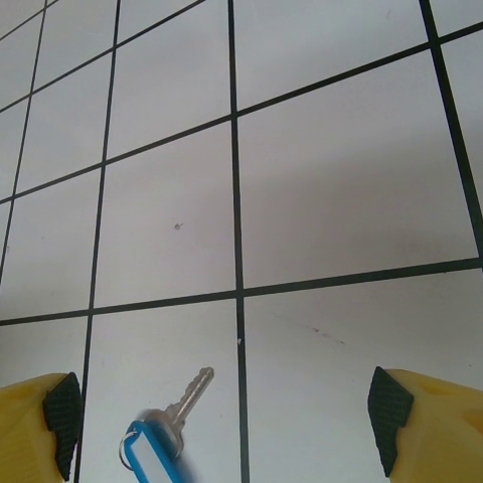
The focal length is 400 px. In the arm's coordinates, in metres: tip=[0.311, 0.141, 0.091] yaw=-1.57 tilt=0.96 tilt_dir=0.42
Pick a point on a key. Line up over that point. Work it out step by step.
Key: pixel (158, 436)
Spot straight below the gripper: (327, 394)
Error right in the picture ≈ -0.080 m
Error up in the picture ≈ -0.016 m
Picture right, in the arm's axes = (cos(yaw), sin(yaw)) = (cos(-1.57), sin(-1.57)) = (0.001, -1.000)
Picture up, in the arm's axes = (-sin(yaw), cos(yaw)) = (1.000, 0.001)
Move = error right · picture right + error up · picture up = -0.080 · (0.001, -1.000) + (-0.016) · (1.000, 0.001) = (-0.016, 0.080) m
New position = tip + move = (0.311, 0.141) + (-0.016, 0.080) = (0.295, 0.221) m
Length of the move = √((-0.016)² + 0.080²) = 0.082 m
Lined up before moving (within 0.02 m)? 0.082 ≥ 0.02, so no
